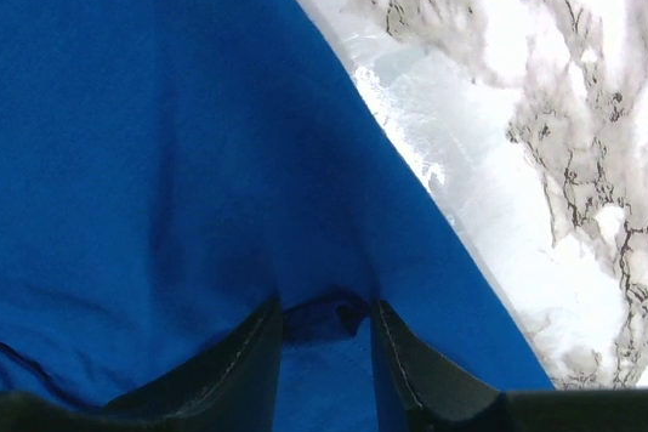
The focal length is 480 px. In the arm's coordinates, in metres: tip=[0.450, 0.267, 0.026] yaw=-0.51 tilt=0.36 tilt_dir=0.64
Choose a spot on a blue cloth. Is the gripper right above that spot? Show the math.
Blue cloth: at (175, 160)
Where the gripper would land: (324, 308)
Gap right in the picture ≈ -0.036 m
Gap up in the picture ≈ 0.051 m
Picture right, in the arm's axes = (cos(yaw), sin(yaw)) = (cos(-0.51), sin(-0.51)) = (0.873, -0.488)
Picture up, in the arm's axes = (-sin(yaw), cos(yaw)) = (0.488, 0.873)
Move = gap right · picture right + gap up · picture up = -0.036 · (0.873, -0.488) + 0.051 · (0.488, 0.873) = (-0.007, 0.062) m
New position = tip + move = (0.450, 0.267) + (-0.007, 0.062) = (0.443, 0.329) m
Length of the move = √((-0.007)² + 0.062²) = 0.062 m
Lined up (within 0.02 m)? 0.062 ≥ 0.02, so no
